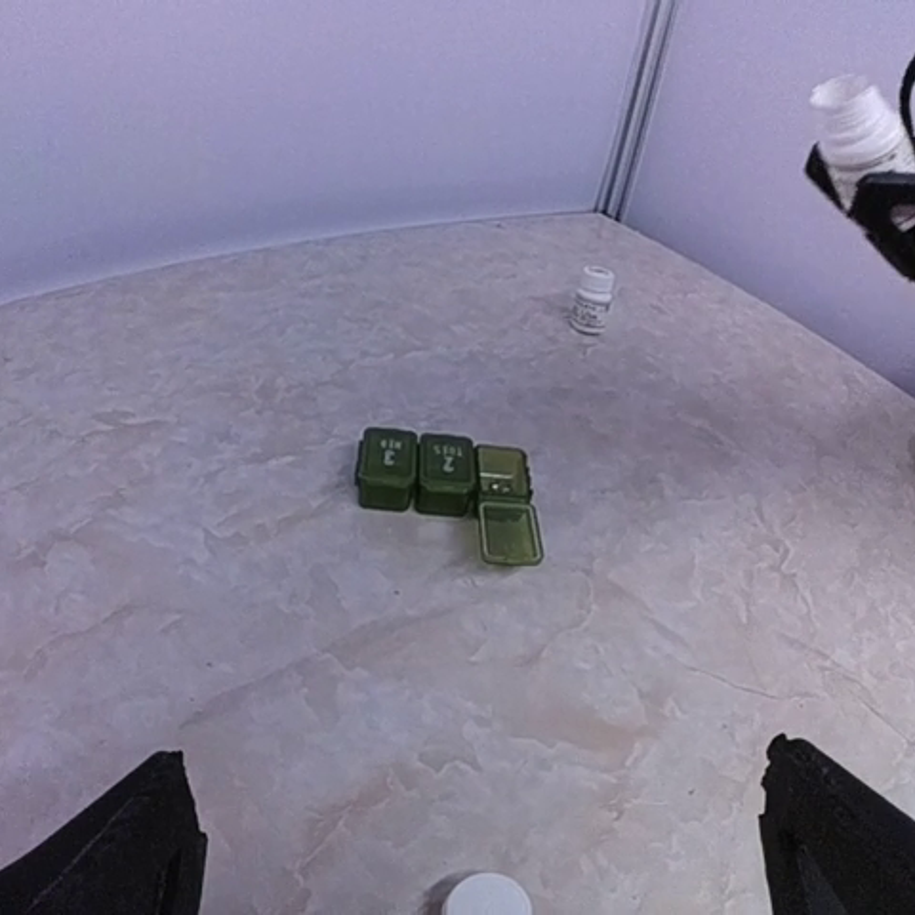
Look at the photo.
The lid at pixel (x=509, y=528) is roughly 0.029 meters across.
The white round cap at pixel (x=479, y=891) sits 0.192 meters from the camera.
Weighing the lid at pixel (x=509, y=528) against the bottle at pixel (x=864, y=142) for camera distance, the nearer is the bottle.
